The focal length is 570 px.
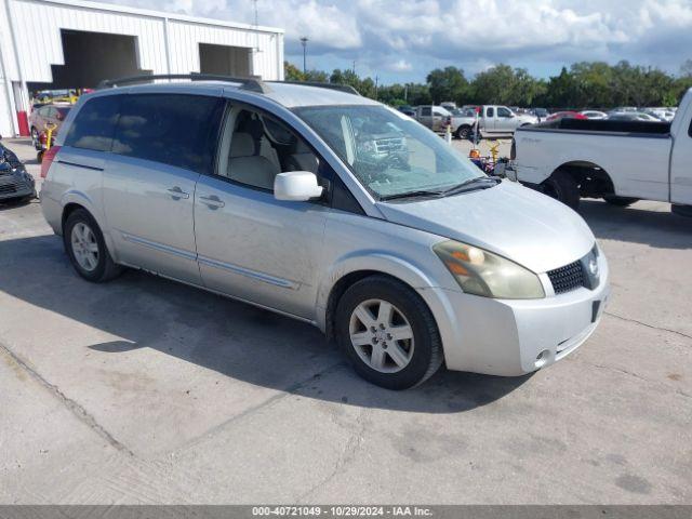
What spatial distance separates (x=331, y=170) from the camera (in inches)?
144

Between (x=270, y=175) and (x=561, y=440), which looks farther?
(x=270, y=175)

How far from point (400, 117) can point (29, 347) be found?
331 cm

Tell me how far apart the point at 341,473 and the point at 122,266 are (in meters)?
3.51

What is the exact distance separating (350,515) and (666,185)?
22.7 ft

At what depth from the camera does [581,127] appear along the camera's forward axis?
9.38 metres

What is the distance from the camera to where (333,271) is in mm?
3600

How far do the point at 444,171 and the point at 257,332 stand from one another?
187cm

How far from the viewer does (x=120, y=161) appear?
485 centimetres

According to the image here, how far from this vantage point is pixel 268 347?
13.8 ft

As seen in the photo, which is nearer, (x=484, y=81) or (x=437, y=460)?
(x=437, y=460)

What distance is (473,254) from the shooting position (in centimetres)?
319

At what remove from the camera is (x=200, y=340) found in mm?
4301

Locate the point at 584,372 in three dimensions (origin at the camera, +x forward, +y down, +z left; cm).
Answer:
(387, 76, -161)

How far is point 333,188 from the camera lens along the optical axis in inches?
143

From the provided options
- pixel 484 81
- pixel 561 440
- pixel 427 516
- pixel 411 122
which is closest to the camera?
pixel 427 516

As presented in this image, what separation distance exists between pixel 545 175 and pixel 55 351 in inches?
282

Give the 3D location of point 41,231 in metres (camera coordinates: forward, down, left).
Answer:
(7.71, -0.37, 4.10)

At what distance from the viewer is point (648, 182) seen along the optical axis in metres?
7.77

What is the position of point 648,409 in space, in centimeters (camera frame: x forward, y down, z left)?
(343, 90, -181)

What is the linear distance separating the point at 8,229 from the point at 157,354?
5103 mm

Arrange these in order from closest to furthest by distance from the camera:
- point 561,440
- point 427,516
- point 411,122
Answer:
point 427,516
point 561,440
point 411,122

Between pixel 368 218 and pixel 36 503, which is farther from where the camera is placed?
pixel 368 218
